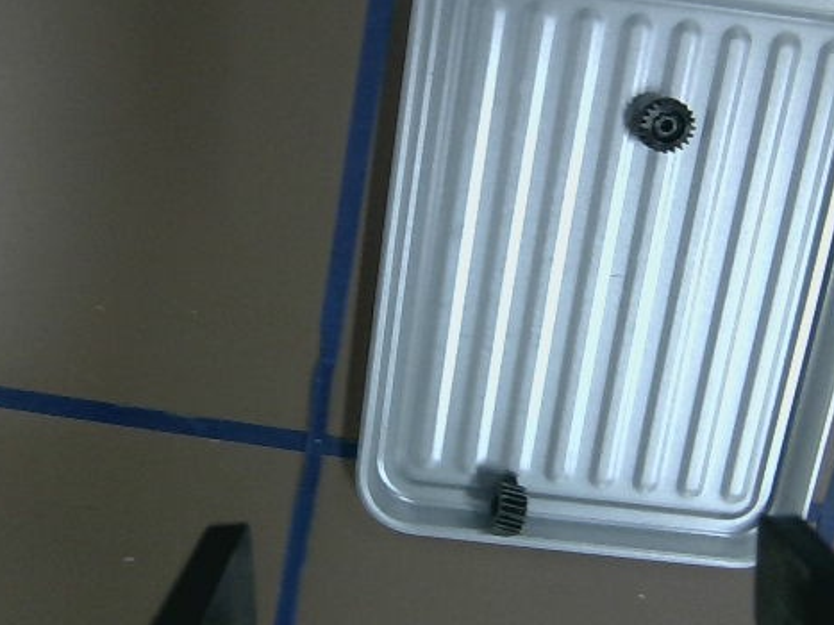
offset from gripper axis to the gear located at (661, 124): 78 millimetres to the right and 84 millimetres up
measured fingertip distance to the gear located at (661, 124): 220 millimetres
